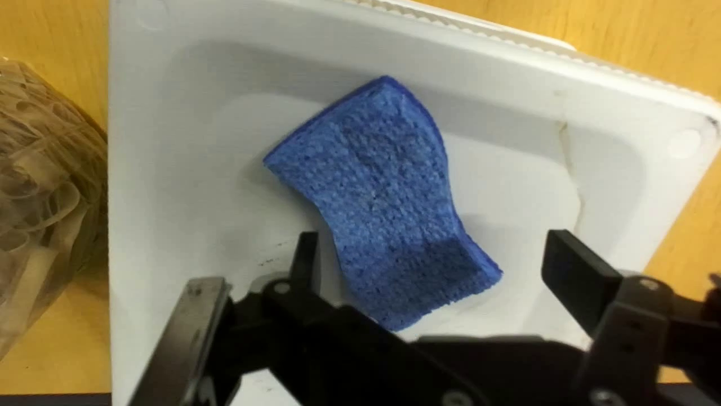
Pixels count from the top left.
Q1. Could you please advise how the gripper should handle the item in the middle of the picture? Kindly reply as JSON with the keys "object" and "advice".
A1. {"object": "blue sponge", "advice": "Close the jaws gently around its narrower middle, as it looks soft and will probably compress, then lift it straight up to clear the container's sides."}

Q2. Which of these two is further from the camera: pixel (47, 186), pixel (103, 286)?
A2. Pixel (103, 286)

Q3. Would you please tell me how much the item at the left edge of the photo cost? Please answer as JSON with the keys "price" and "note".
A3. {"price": null, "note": "I'm sorry, but the price can't be determined from the photo."}

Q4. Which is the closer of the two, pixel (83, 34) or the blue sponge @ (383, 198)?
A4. The blue sponge @ (383, 198)

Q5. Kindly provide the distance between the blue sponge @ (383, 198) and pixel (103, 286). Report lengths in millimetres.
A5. About 368 mm

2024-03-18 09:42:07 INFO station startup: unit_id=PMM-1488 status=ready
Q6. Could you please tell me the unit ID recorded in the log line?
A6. It is PMM-1488.

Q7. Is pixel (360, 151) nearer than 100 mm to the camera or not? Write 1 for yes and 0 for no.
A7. 0

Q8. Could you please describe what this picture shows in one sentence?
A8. A blue sponge lies in a white container on a wooden surface, with a black gripper in the foreground and a clump of tan, looped bands at the left.

